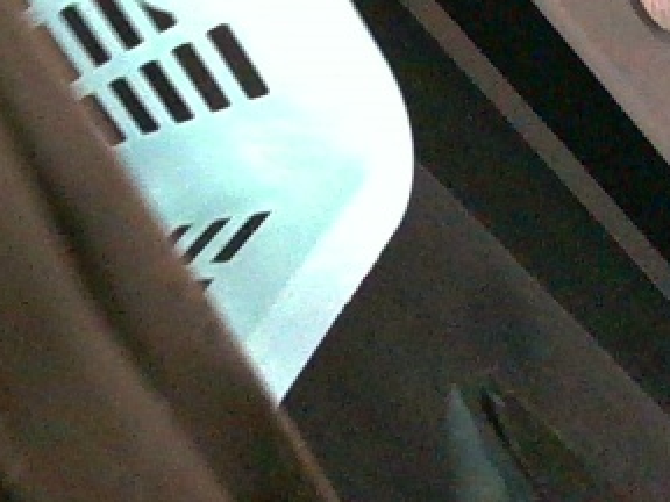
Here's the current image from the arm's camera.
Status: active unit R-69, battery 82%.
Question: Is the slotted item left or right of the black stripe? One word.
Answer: Left

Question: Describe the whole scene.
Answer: A pale, bluish-white object with dark slots and a rounded corner sits partly behind a blurry brown shape on the left. Behind it are dark brown and black areas crossed by diagonal bands. The image is grainy, and the pale object is very brightly exposed.

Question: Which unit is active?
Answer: Unit R-69

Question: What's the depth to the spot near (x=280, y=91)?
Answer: 262 mm.

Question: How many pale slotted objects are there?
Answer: There is one pale slotted object.

